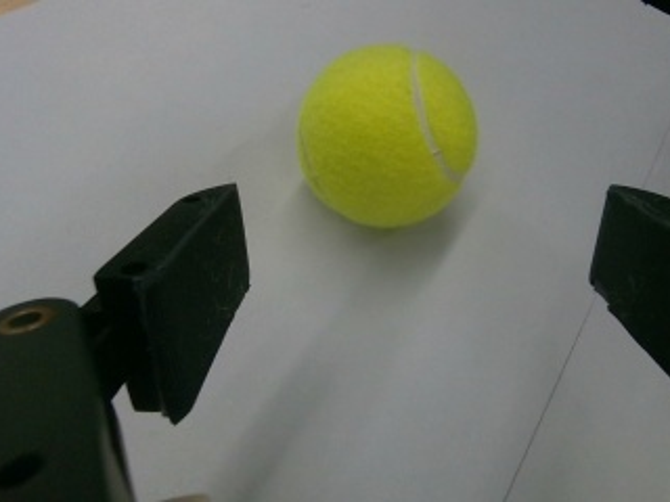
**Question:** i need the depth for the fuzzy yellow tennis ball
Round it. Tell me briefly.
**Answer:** The fuzzy yellow tennis ball lies at roughly 14 cm from the camera.

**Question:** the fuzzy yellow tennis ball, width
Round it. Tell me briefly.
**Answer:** Side to side, the width of the fuzzy yellow tennis ball is about 6 cm.

